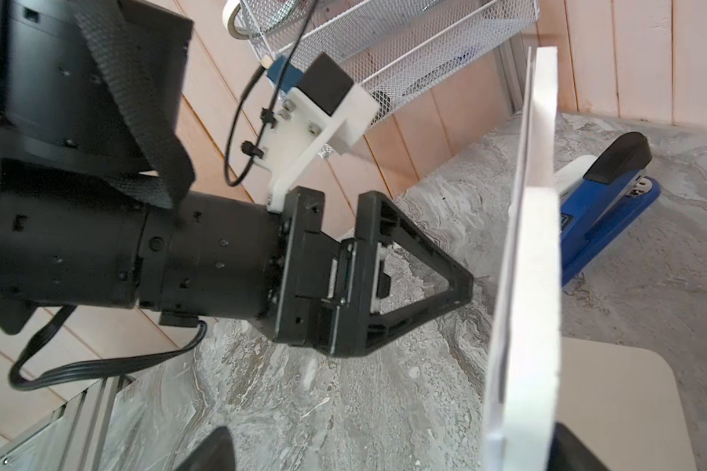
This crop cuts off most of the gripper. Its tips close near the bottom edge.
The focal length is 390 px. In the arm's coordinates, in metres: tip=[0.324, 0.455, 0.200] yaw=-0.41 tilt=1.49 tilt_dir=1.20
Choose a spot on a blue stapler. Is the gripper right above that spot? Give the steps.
Blue stapler: pixel (605, 198)
Going straight down, the gripper lands: below the picture
Offset right in the picture: about 0.144 m
Offset up in the picture: about 0.256 m
Picture right, in the arm's axes = (cos(yaw), sin(yaw)) = (cos(-0.41), sin(-0.41)) = (0.917, -0.399)
Picture up, in the arm's axes = (-sin(yaw), cos(yaw)) = (0.399, 0.917)
Move = offset right * picture right + offset up * picture up = 0.144 * (0.917, -0.399) + 0.256 * (0.399, 0.917) = (0.234, 0.177) m
New position = tip + move = (0.324, 0.455) + (0.234, 0.177) = (0.558, 0.632) m
Length of the move = sqrt(0.234^2 + 0.177^2) = 0.293 m
Lined up (within 0.02 m)? 0.293 >= 0.02, so no
